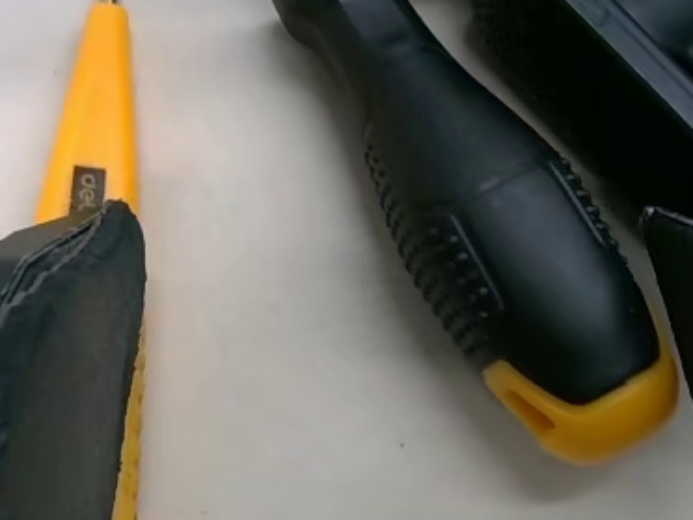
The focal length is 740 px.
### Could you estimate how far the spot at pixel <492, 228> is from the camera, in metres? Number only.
0.097

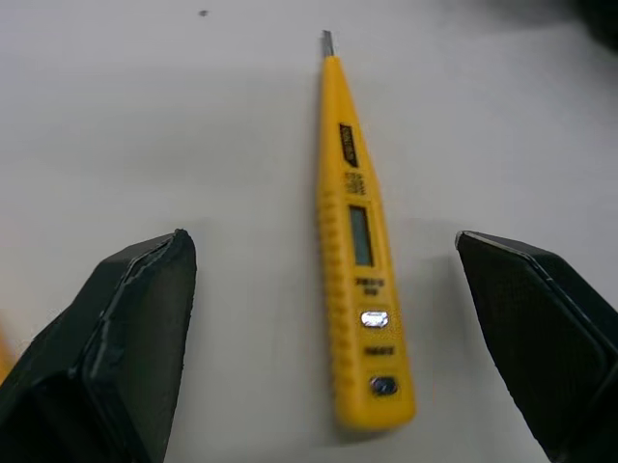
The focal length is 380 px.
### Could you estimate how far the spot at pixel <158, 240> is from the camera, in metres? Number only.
0.087

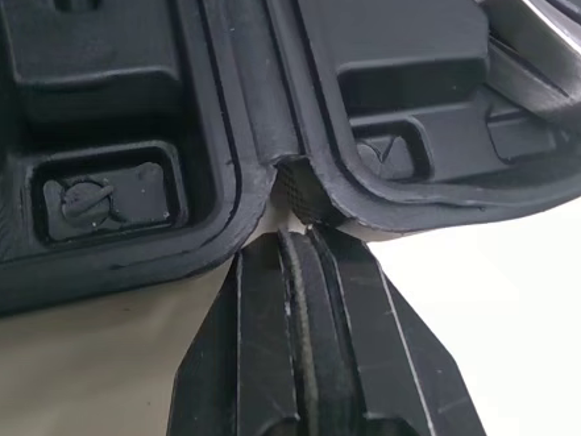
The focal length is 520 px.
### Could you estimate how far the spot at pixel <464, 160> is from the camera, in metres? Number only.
0.119

